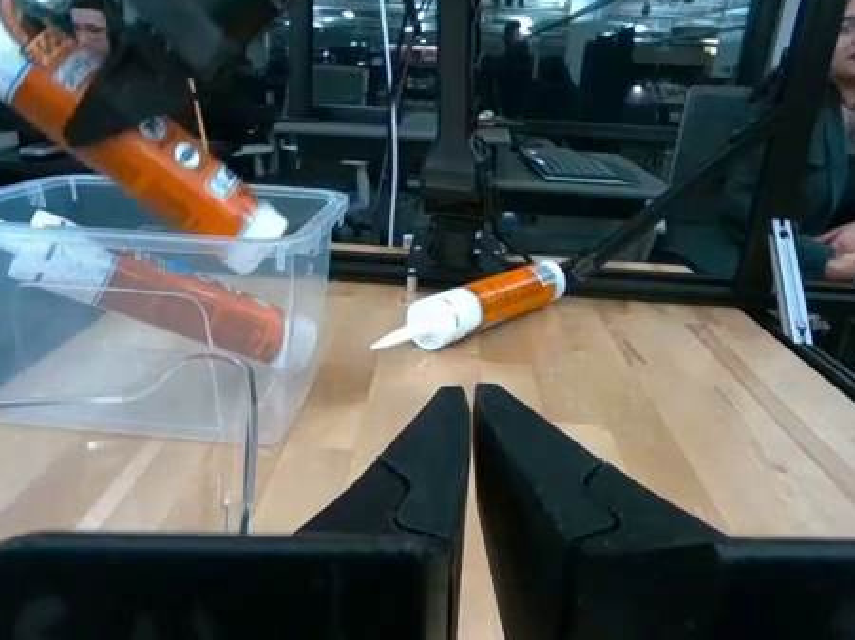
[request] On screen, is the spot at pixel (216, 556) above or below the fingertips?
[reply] below
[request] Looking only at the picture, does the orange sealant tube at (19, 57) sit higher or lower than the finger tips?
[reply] higher
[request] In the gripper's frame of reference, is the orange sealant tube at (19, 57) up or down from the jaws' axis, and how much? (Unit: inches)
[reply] 2.7 up
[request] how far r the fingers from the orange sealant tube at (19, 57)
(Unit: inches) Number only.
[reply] 14.0
